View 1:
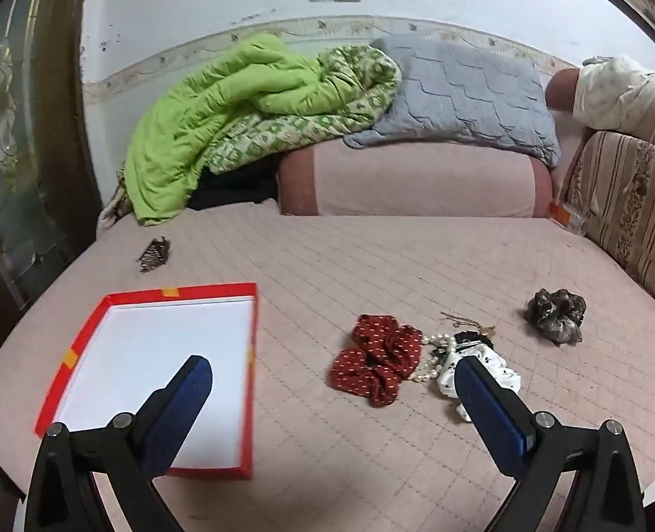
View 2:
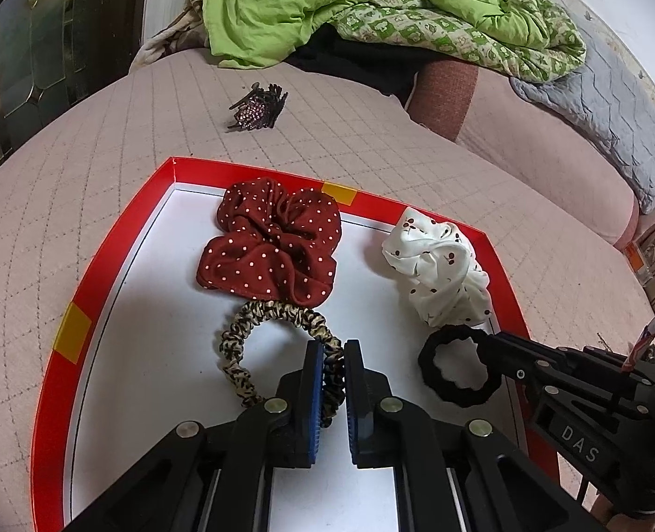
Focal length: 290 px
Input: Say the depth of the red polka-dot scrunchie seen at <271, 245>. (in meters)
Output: Roughly 0.135m from the viewpoint.
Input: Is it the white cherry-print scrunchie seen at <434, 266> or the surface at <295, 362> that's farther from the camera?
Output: The farther one is the white cherry-print scrunchie seen at <434, 266>.
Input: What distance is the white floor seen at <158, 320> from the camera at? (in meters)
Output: Approximately 0.127m.
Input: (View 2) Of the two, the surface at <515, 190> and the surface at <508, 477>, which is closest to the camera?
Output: The surface at <508, 477>, I think.
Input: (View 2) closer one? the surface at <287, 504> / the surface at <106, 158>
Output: The surface at <287, 504> is nearer the lens.
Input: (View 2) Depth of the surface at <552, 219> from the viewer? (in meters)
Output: The depth is 0.396m.
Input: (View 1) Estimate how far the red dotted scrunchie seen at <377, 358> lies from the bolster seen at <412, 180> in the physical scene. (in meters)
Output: 0.517m
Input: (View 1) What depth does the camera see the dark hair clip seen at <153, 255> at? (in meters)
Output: The dark hair clip seen at <153, 255> sits about 0.468m away.
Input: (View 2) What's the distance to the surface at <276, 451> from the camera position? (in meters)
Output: It's 0.062m away.
